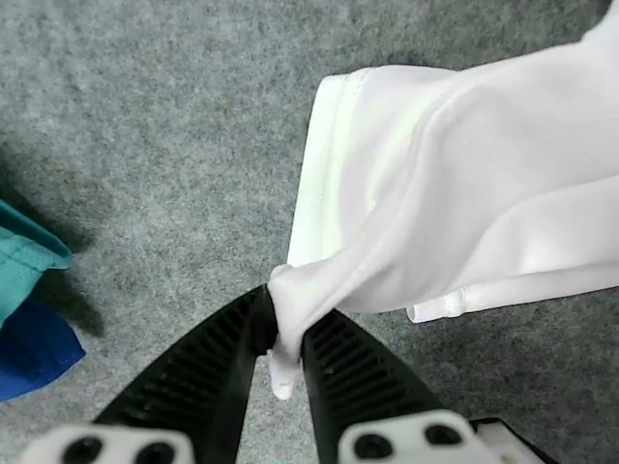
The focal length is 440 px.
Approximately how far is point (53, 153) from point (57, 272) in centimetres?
5.2

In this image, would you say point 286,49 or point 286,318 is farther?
point 286,49

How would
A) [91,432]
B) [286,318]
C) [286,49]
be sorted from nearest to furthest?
[91,432], [286,318], [286,49]

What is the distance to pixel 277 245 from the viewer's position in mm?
177

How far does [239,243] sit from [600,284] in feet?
0.44

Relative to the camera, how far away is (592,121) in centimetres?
13.7

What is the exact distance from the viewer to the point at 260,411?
0.19 m

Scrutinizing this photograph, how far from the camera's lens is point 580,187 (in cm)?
14.2

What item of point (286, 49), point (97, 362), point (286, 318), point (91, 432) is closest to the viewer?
point (91, 432)

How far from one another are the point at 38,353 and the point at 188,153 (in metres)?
0.10

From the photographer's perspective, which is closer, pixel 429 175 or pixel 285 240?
pixel 429 175

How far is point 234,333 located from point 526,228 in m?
0.10

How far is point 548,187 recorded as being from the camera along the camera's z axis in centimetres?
14.3

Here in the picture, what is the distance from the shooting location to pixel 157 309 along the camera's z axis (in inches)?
7.52

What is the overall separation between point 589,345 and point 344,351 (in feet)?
0.40

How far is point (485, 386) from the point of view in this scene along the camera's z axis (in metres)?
0.18

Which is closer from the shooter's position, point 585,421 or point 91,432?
point 91,432

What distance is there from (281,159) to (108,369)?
12.6 centimetres

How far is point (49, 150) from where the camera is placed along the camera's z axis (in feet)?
0.59

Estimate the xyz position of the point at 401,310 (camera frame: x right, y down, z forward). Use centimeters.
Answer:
(4.1, 3.4, 17.6)

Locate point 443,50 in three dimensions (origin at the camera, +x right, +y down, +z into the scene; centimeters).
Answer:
(5.0, -6.1, 15.3)

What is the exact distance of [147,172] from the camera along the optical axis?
176 mm

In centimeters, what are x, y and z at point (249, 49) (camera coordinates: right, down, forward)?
(-1.8, -6.4, 16.1)
